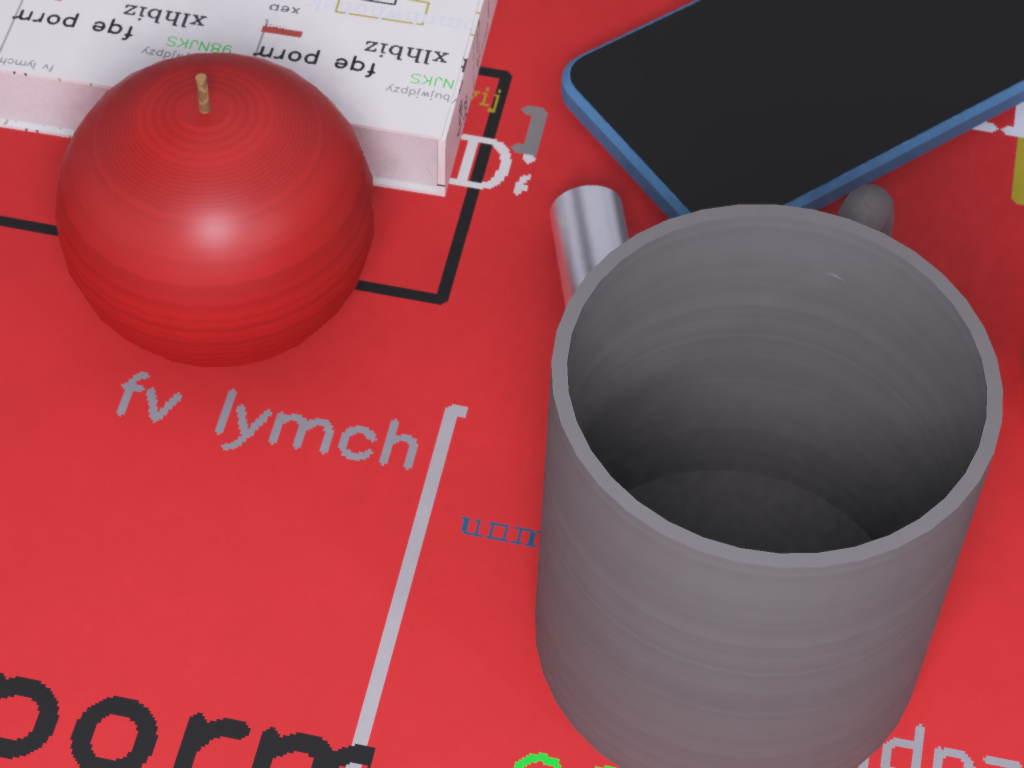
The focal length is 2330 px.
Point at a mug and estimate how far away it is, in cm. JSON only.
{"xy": [759, 445], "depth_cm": 53.4}
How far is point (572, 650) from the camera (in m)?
0.485
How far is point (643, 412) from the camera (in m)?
0.516
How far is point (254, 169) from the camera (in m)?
0.514
